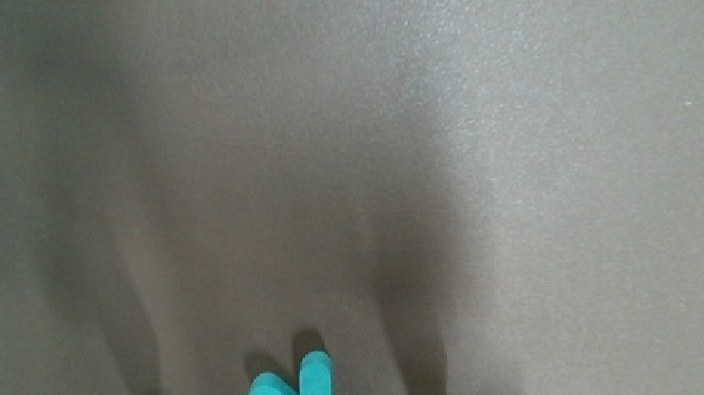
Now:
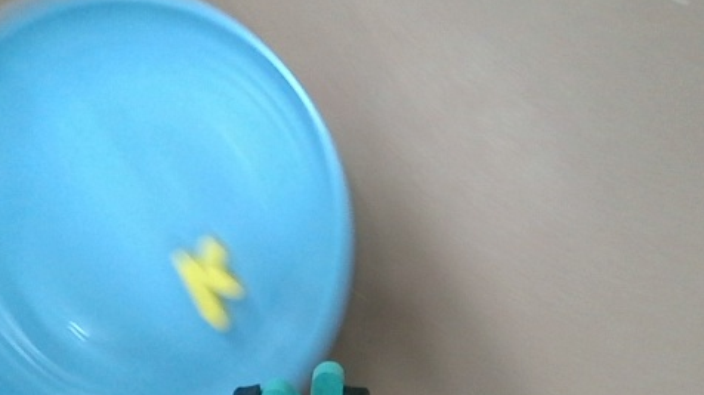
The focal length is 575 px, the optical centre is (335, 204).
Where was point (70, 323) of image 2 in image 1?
out of view
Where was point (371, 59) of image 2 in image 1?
out of view
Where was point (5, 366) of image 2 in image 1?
out of view
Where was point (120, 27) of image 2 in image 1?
out of view
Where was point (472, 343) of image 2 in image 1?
out of view
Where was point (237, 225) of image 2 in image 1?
out of view
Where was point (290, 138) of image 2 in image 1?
out of view
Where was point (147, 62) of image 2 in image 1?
out of view
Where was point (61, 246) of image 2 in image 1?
out of view
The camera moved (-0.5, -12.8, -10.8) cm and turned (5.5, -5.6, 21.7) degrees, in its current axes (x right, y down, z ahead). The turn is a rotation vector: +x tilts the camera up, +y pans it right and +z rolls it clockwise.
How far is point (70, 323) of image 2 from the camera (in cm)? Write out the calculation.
Same point in image 1: out of view, so can't triangulate
Depth by eye ~ 25.8 cm
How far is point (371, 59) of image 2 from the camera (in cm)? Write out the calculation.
Same point in image 1: out of view, so can't triangulate
Depth by eye ~ 24.5 cm
